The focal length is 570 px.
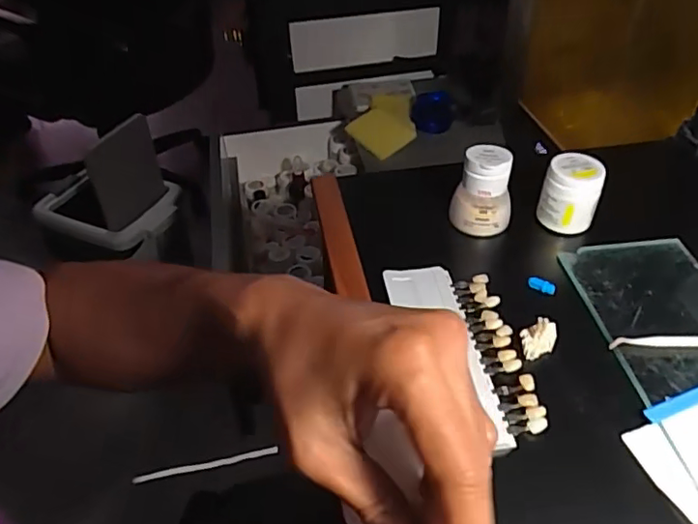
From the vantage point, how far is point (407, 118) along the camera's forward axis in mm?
990

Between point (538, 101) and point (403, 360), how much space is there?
0.804m

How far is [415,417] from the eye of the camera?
199 mm

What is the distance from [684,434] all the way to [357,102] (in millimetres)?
865

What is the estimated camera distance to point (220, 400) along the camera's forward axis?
46.24 inches

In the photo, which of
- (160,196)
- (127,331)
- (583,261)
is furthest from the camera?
(160,196)

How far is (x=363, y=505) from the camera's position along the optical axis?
0.741 ft

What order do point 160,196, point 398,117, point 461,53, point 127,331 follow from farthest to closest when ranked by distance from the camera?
point 160,196, point 461,53, point 398,117, point 127,331

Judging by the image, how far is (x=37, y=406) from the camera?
113.0 cm

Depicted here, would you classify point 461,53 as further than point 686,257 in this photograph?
Yes

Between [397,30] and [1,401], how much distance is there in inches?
38.95

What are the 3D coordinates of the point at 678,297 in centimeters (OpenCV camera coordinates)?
(24.5, 2.6, 42.3)

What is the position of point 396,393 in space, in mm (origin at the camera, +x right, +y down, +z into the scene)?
(17, 47, 200)

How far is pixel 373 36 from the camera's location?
112.4 cm

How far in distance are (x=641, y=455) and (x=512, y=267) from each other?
199 mm

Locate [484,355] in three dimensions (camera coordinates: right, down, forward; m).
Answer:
(0.091, 0.063, 0.383)

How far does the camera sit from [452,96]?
3.345ft

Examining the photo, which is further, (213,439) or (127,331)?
(213,439)

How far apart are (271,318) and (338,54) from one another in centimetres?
98.9

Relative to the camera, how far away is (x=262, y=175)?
3.741 ft

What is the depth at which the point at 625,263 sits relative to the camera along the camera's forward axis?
1.435 ft

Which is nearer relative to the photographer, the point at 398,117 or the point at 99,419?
the point at 398,117

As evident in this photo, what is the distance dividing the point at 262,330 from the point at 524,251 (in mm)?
304
